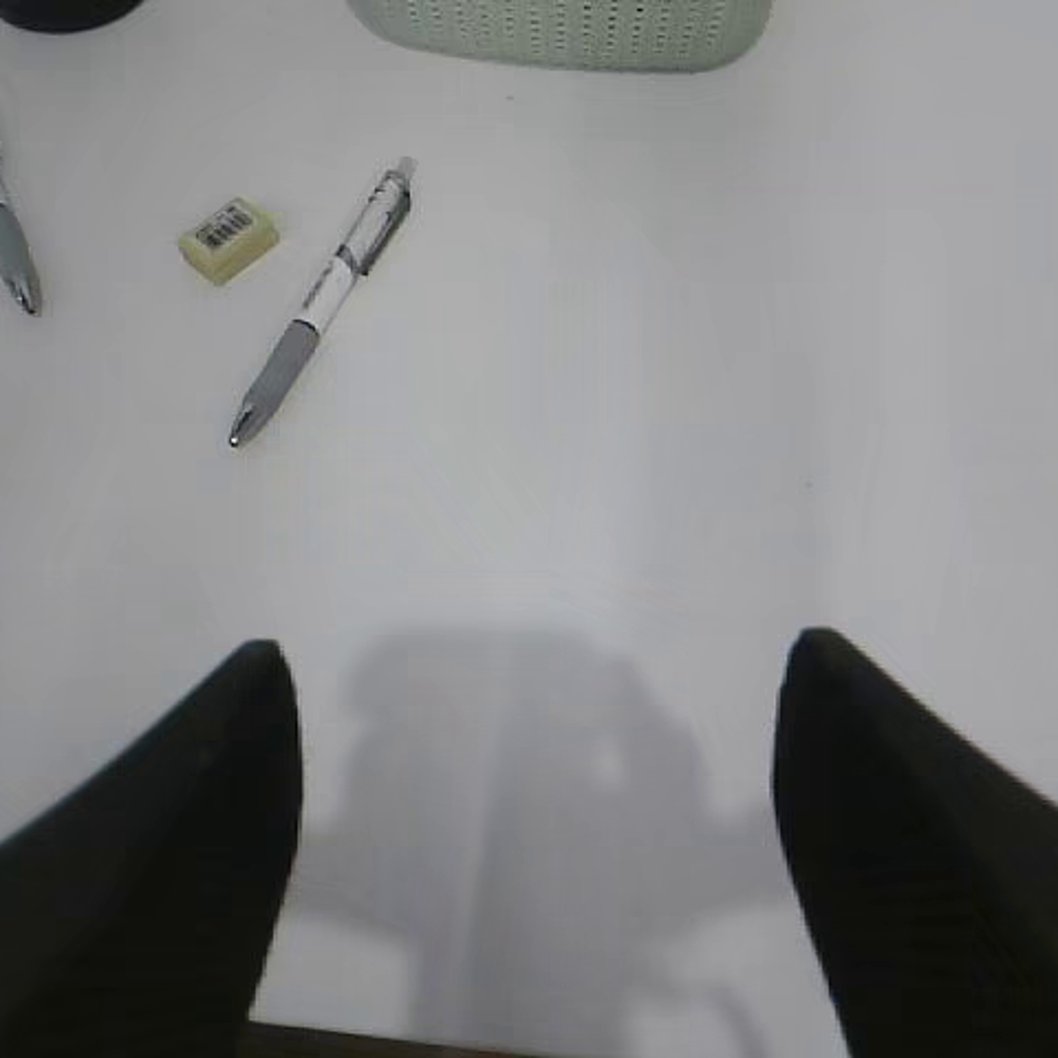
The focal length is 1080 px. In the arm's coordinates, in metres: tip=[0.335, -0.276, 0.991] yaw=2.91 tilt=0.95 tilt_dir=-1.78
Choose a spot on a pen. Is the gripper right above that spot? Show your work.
Pen: at (325, 298)
Going straight down, the gripper lands at: (559, 958)
Offset right in the image: about -0.081 m
Offset up in the image: about 0.227 m
Image right, in the arm's axes = (cos(yaw), sin(yaw)) = (cos(2.91), sin(2.91)) = (-0.973, 0.230)
Image up, in the arm's axes = (-sin(yaw), cos(yaw)) = (-0.230, -0.973)
Move = offset right * image right + offset up * image up = -0.081 * (-0.973, 0.230) + 0.227 * (-0.230, -0.973) = (0.027, -0.240) m
Target = tip + move = (0.335, -0.276) + (0.027, -0.240) = (0.362, -0.516) m
Length of the move = sqrt(0.027^2 + (-0.240)^2) = 0.242 m
Lined up (within 0.02 m)? 0.242 >= 0.02, so no
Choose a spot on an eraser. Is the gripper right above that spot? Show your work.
Eraser: at (223, 241)
Going straight down, the gripper lands at: (559, 958)
Offset right in the image: about -0.121 m
Offset up in the image: about 0.253 m
Image right, in the arm's axes = (cos(yaw), sin(yaw)) = (cos(2.91), sin(2.91)) = (-0.973, 0.230)
Image up, in the arm's axes = (-sin(yaw), cos(yaw)) = (-0.230, -0.973)
Move = offset right * image right + offset up * image up = -0.121 * (-0.973, 0.230) + 0.253 * (-0.230, -0.973) = (0.060, -0.274) m
Target = tip + move = (0.335, -0.276) + (0.060, -0.274) = (0.395, -0.550) m
Length of the move = sqrt(0.060^2 + (-0.274)^2) = 0.280 m
Lined up (within 0.02 m)? 0.280 >= 0.02, so no
